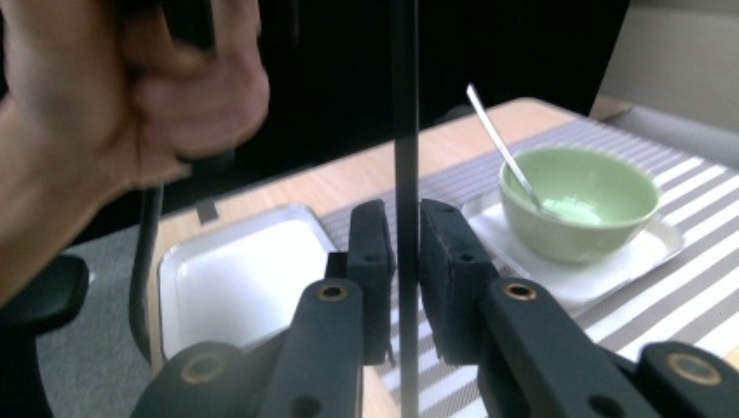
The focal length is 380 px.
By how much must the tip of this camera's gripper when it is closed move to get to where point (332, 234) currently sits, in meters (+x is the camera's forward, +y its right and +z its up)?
(0.283, -0.047, -0.021)

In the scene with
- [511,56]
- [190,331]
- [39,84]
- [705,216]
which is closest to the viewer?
[39,84]

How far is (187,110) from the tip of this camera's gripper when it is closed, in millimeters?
84

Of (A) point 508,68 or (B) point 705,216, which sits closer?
(B) point 705,216

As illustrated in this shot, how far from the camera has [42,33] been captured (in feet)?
0.350

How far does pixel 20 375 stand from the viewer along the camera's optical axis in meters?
0.302

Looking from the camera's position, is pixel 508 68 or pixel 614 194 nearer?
pixel 614 194

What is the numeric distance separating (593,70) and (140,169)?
1.414 metres

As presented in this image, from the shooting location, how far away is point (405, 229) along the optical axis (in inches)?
3.38

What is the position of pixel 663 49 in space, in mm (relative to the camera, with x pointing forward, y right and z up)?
(1330, 1043, 561)

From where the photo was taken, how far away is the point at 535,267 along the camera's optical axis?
13.03 inches

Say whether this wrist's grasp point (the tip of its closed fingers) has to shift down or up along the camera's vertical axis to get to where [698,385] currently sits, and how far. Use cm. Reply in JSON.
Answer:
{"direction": "down", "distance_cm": 1.6}

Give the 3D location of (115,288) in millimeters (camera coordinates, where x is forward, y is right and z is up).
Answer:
(1234, -830, -264)

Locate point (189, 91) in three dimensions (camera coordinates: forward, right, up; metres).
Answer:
(0.128, -0.061, 0.040)

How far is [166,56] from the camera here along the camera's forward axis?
0.400 feet

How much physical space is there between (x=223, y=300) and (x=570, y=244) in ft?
0.948

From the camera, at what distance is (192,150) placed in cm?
14.3

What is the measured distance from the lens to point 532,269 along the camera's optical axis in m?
0.330

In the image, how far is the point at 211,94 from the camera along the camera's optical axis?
13.1 centimetres

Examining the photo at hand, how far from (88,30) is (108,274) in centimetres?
145.9

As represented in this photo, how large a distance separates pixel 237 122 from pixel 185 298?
0.250 meters

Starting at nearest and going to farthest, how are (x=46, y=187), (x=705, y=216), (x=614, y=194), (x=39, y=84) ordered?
(x=39, y=84) < (x=46, y=187) < (x=614, y=194) < (x=705, y=216)

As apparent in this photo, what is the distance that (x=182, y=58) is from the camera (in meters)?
0.123

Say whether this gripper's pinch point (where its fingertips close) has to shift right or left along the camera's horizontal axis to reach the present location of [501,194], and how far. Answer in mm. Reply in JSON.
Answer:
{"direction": "right", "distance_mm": 106}

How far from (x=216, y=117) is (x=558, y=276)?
0.299 metres

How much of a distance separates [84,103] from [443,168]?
0.399 metres

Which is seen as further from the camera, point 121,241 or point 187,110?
point 121,241
